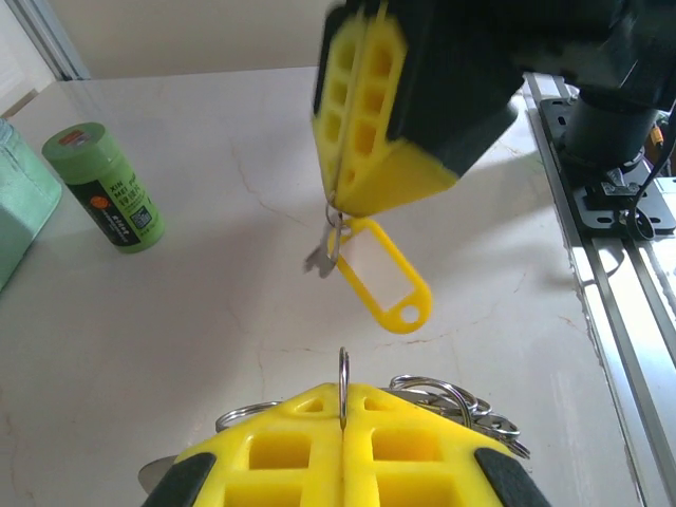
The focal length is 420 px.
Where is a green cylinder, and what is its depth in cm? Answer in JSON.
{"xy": [104, 187], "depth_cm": 32.8}
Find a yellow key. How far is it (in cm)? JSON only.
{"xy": [388, 281], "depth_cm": 14.9}
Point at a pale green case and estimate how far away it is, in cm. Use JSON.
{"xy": [16, 211], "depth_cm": 38.6}
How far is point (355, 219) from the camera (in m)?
0.16
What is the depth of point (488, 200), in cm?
37.2
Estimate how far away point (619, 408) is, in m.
0.24
